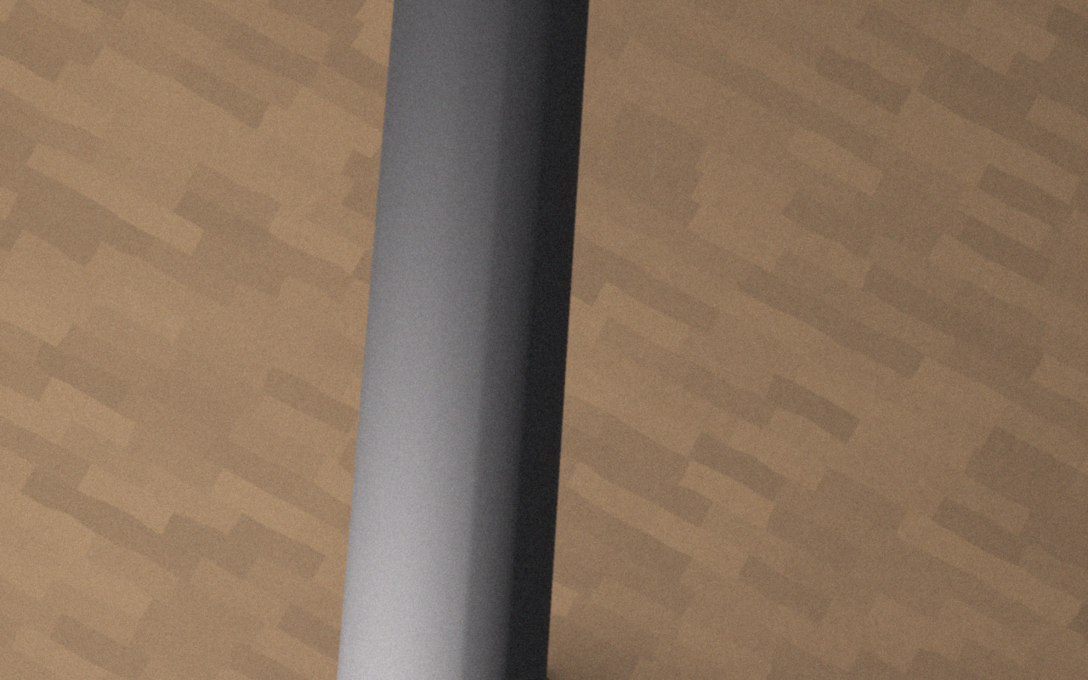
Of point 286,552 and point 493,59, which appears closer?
point 493,59

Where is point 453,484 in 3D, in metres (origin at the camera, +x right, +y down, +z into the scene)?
(-0.024, 0.039, 0.749)

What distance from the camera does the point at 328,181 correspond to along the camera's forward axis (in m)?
1.329

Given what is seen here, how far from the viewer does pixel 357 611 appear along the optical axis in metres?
0.752

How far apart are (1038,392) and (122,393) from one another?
1.416 ft

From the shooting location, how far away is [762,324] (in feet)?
4.350

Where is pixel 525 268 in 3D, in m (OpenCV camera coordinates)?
(-0.005, -0.020, 0.771)

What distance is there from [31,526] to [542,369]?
607mm

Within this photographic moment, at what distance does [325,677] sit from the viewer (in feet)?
4.325

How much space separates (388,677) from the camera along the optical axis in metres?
0.738

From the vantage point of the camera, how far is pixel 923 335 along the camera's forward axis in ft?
4.350

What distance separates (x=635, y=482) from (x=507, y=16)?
561 mm

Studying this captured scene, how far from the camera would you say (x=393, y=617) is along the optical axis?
742mm

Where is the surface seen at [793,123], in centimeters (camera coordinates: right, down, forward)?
(11.8, -10.2, 133.0)

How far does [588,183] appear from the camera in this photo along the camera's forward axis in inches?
52.33

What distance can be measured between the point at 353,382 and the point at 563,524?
119 mm

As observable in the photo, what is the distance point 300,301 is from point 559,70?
1.803 feet

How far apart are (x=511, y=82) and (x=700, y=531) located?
0.569 metres

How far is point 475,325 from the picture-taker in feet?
2.498
